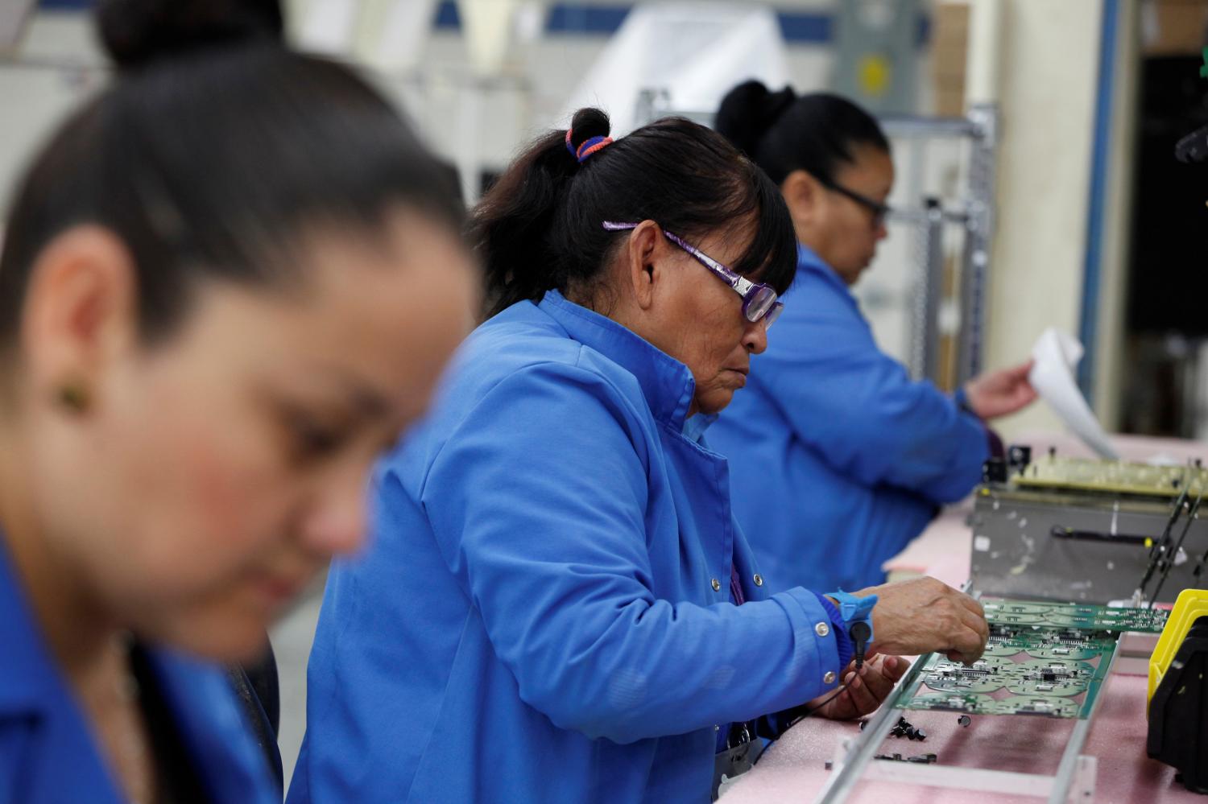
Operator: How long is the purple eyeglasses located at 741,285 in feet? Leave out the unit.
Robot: 0.6
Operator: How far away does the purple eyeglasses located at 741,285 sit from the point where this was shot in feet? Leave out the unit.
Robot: 5.9
